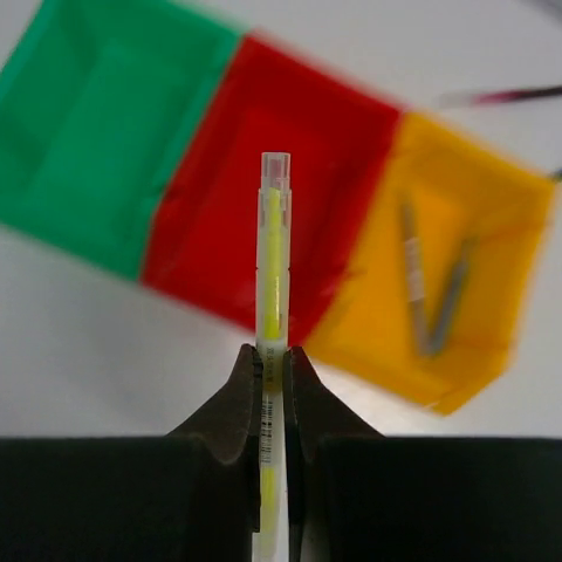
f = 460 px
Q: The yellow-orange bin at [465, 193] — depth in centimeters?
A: 36.1
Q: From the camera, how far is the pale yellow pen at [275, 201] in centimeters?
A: 12.5
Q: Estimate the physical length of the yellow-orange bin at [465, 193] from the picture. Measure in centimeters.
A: 17.9
